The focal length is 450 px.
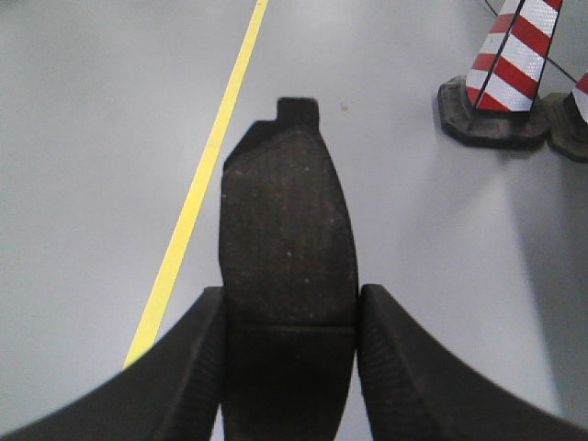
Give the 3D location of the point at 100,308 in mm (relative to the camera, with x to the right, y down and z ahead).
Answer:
(-516, 273, 1217)

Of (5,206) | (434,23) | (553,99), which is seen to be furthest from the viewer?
(434,23)

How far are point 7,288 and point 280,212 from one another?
54.67 inches

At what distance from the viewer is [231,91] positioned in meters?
1.842

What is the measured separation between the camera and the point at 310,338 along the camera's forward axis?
13.0 centimetres

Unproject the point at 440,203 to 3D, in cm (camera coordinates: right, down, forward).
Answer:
(46.6, -0.8, 144.6)

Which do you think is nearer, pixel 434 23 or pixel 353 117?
pixel 353 117

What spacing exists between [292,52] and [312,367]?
203.4 cm

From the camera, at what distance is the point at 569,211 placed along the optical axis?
4.647 ft

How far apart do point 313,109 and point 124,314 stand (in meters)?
1.183

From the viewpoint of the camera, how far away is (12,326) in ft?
3.884

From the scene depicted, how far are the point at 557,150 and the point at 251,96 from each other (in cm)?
114.2

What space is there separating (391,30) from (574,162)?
1.028 m

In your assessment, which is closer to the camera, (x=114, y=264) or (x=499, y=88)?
(x=114, y=264)

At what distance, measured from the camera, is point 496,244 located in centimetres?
133.7

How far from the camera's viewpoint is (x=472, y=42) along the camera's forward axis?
6.808ft

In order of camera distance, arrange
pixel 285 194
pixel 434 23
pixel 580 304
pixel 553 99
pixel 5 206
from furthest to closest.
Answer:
1. pixel 434 23
2. pixel 553 99
3. pixel 5 206
4. pixel 580 304
5. pixel 285 194

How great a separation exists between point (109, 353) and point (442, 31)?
6.361ft

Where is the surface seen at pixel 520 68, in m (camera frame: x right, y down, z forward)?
(0.750, -0.457, 1.514)

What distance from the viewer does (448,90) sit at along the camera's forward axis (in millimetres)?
1745

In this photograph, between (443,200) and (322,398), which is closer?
(322,398)

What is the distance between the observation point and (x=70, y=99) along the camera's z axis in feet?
5.900

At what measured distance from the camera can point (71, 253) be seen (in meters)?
1.330
